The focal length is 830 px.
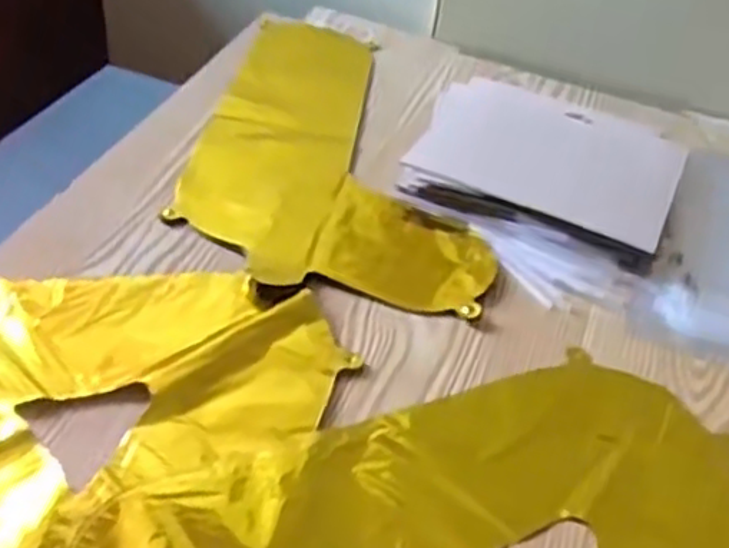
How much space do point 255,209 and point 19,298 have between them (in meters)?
0.183

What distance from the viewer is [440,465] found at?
473 millimetres

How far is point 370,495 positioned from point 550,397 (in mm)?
145

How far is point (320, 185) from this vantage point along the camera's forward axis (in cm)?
67.0

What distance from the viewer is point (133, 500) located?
428 millimetres

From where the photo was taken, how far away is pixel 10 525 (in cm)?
41.4

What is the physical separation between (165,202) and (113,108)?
204 mm

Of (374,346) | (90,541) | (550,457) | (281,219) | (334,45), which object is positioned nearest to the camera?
(90,541)

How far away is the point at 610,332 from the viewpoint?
582mm

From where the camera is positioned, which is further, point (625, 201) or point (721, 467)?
point (625, 201)

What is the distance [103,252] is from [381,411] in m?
0.239

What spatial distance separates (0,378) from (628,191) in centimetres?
54.2

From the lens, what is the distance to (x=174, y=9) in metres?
1.182

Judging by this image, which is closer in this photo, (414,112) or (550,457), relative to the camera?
(550,457)

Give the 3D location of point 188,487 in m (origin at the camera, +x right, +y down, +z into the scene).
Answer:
(-0.094, 0.114, 0.439)

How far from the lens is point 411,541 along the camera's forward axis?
43.4 centimetres

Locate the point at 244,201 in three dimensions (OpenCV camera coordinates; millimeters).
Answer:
(-93, -57, 637)

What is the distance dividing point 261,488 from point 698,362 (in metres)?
0.314

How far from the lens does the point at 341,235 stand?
24.44 inches

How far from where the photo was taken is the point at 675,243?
0.655 metres

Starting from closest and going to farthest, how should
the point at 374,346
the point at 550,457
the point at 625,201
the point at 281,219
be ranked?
the point at 550,457, the point at 374,346, the point at 281,219, the point at 625,201

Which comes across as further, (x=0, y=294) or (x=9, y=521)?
(x=0, y=294)

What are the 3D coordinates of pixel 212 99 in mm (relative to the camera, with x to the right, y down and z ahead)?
(-139, -160, 752)
